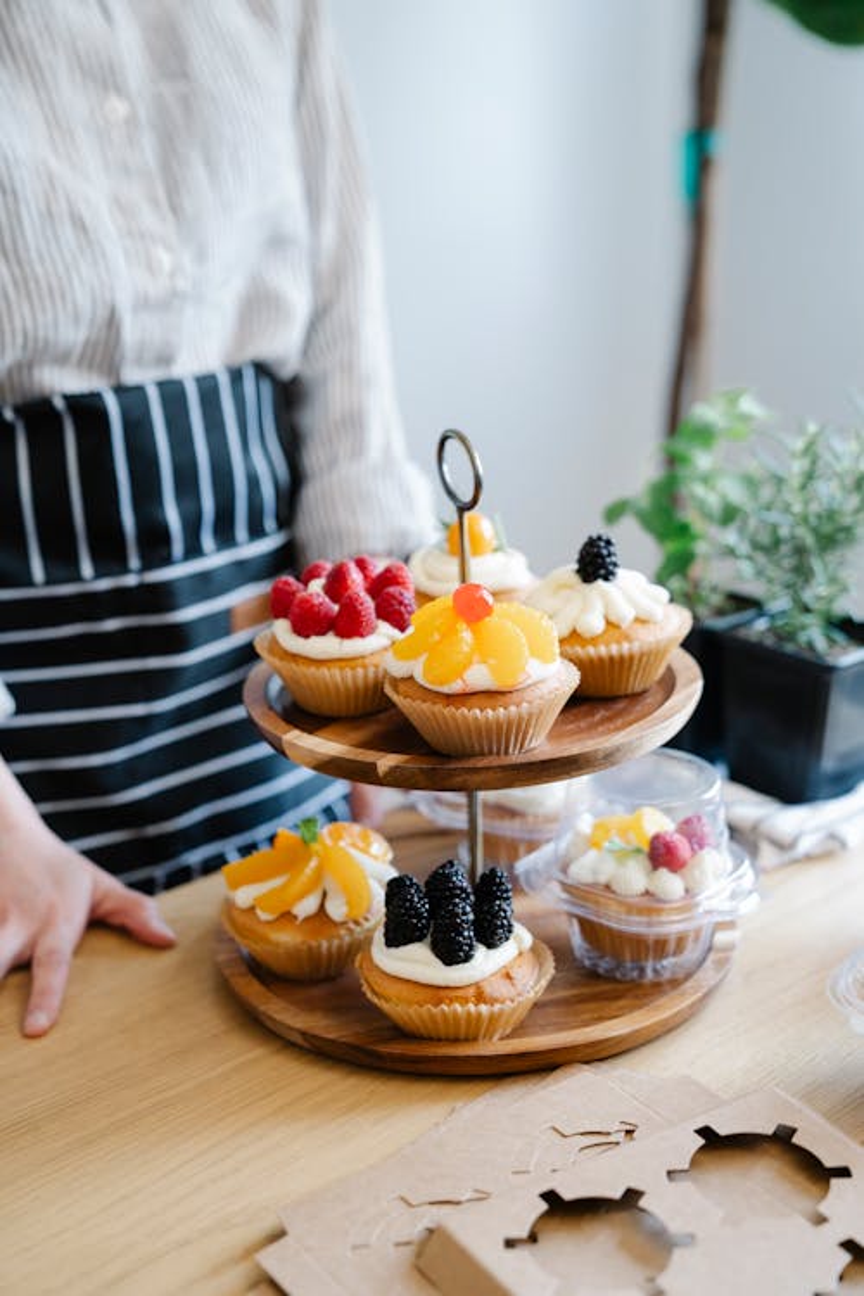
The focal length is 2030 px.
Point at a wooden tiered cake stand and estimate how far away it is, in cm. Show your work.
Pixel: (413, 764)
Edge pixels: (465, 438), (470, 1070)
Apparent size = sqrt((470 - 465)^2 + (1070 - 438)^2) = 632 px
Physical size: about 25.2 cm
Distance = focal length * physical size / apparent size = 2030 * 25.2 / 632 = 80.9 cm
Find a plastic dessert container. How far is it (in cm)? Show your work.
Pixel: (616, 901)
Edge pixels: (612, 977), (683, 752)
Apparent size = sqrt((683 - 612)^2 + (977 - 752)^2) = 236 px
Physical size: about 9.8 cm
Distance = focal length * physical size / apparent size = 2030 * 9.8 / 236 = 84.3 cm
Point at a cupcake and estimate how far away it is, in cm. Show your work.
Pixel: (453, 958)
Edge pixels: (379, 928), (541, 992)
Apparent size = sqrt((541 - 379)^2 + (992 - 928)^2) = 174 px
Physical size: about 6.8 cm
Distance = focal length * physical size / apparent size = 2030 * 6.8 / 174 = 79.3 cm
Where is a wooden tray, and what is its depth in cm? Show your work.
Pixel: (527, 1049)
Edge pixels: (254, 1015), (697, 1008)
Apparent size = sqrt((697 - 254)^2 + (1015 - 1008)^2) = 443 px
Physical size: about 17.7 cm
Distance = focal length * physical size / apparent size = 2030 * 17.7 / 443 = 81.1 cm
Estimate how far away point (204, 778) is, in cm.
103.4
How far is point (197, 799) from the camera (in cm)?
103.6
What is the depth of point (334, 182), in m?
1.06
